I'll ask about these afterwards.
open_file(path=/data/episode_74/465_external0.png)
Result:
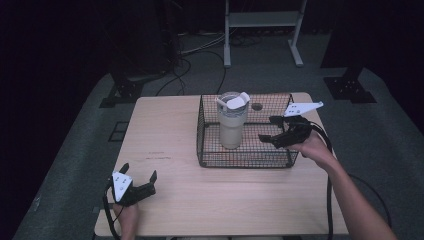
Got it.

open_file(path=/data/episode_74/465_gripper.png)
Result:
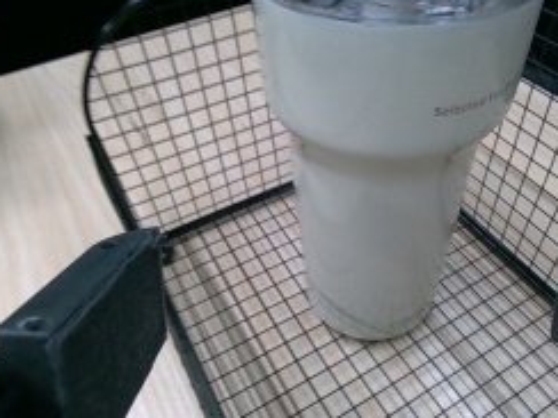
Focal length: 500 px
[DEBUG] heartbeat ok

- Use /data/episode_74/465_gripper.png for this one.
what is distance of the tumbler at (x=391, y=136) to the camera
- Somewhere near 0.161 meters.
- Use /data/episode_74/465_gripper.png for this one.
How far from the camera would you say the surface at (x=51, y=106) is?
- About 0.486 meters from the camera.
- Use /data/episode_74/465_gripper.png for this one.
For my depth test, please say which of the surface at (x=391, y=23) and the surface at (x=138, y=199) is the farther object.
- The surface at (x=138, y=199).
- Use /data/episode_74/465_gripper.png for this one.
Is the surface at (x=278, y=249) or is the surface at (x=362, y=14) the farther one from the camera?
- That's the surface at (x=278, y=249).
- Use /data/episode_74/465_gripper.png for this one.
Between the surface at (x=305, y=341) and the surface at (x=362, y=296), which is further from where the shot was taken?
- The surface at (x=305, y=341), it's more distant.
